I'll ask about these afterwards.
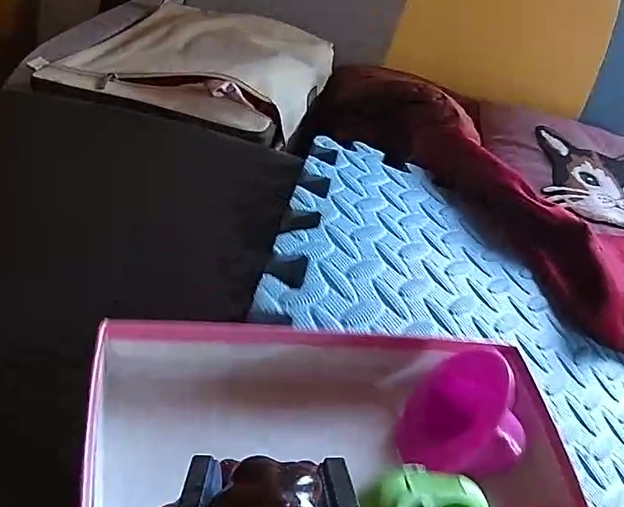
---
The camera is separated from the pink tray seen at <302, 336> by 19.2 centimetres.
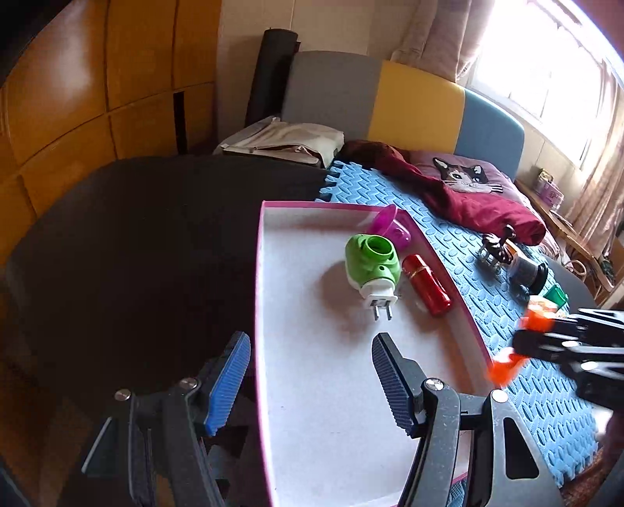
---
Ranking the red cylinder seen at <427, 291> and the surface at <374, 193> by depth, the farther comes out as the surface at <374, 193>.
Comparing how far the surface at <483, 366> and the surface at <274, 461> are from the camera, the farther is the surface at <483, 366>.
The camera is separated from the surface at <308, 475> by 11.5 centimetres.
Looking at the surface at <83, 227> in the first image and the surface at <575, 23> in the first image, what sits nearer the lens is the surface at <83, 227> in the first image.
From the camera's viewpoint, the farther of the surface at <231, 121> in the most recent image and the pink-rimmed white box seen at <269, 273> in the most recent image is the surface at <231, 121> in the most recent image.
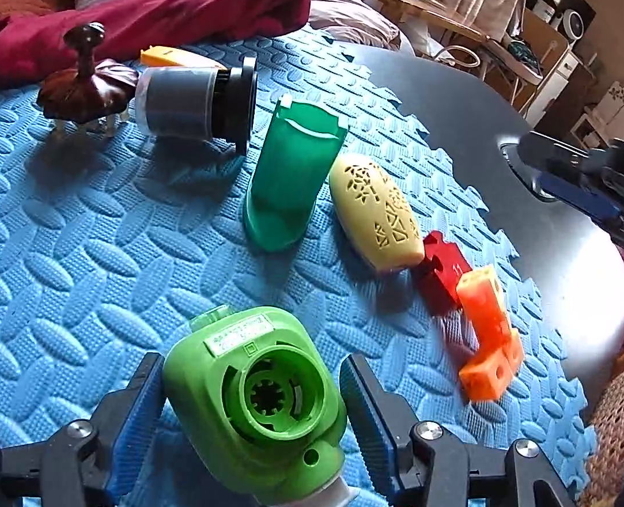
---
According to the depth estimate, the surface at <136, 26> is 22.0 centimetres from the camera.
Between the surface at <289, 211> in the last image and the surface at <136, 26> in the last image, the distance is 21.3 centimetres.
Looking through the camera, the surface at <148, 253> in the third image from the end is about 26.2 centimetres away.
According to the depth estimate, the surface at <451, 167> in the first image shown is 40.7 centimetres from the camera.
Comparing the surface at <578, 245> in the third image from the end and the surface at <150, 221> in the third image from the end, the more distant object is the surface at <578, 245> in the third image from the end.
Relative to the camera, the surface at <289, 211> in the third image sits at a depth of 17.8 centimetres.
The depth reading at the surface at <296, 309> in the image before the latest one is 20.5 centimetres.
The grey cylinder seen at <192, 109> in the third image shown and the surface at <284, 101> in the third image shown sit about 5.3 centimetres from each other.
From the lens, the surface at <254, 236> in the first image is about 29.4 centimetres away.
